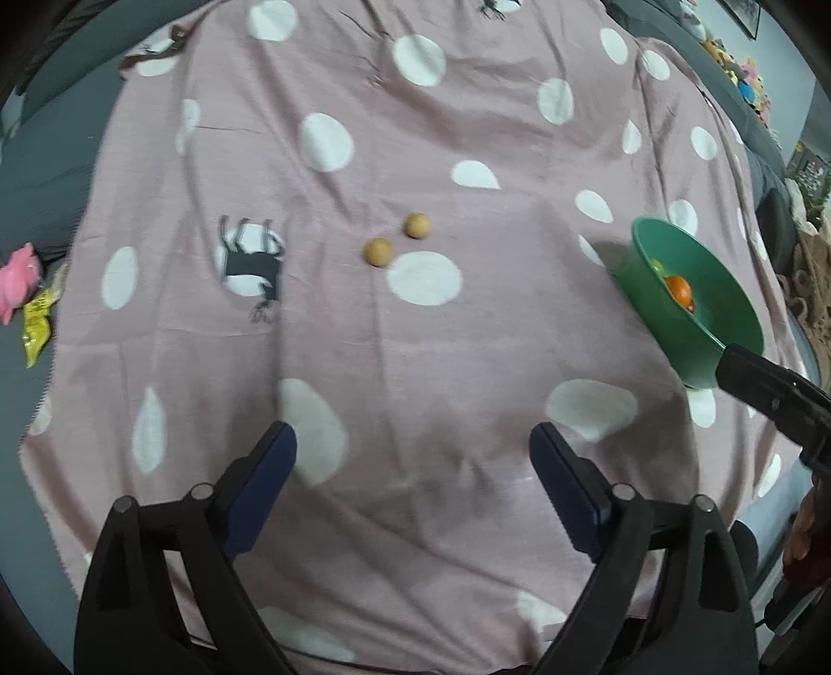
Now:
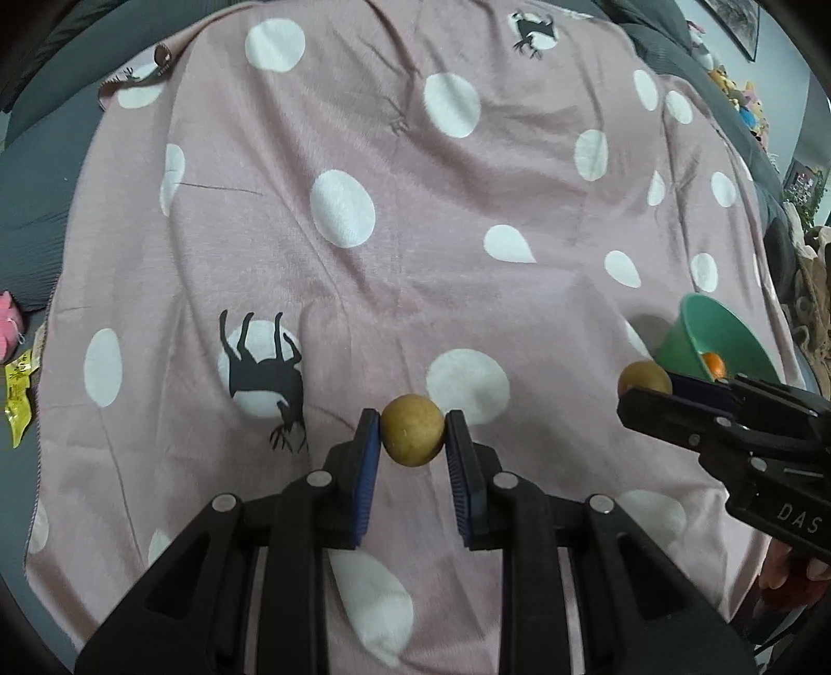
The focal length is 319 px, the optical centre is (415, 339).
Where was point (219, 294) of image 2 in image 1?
[221, 204]
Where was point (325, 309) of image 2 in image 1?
[305, 215]
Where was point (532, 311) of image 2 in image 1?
[490, 226]
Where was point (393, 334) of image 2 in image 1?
[362, 239]
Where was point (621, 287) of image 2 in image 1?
[591, 220]
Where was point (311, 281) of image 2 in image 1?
[295, 194]
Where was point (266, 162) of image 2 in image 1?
[264, 110]
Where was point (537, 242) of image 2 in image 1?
[505, 176]
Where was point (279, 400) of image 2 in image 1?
[262, 282]
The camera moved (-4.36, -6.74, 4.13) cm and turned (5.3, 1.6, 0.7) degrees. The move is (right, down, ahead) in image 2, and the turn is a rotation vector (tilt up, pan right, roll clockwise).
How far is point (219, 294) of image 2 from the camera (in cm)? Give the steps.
Same point in image 1: (221, 204)
Lens distortion: too large to triangulate
Depth by eye ≈ 20.1 cm
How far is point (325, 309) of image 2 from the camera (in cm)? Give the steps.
Same point in image 1: (305, 215)
Lens distortion: too large to triangulate
Depth by eye ≈ 23.6 cm
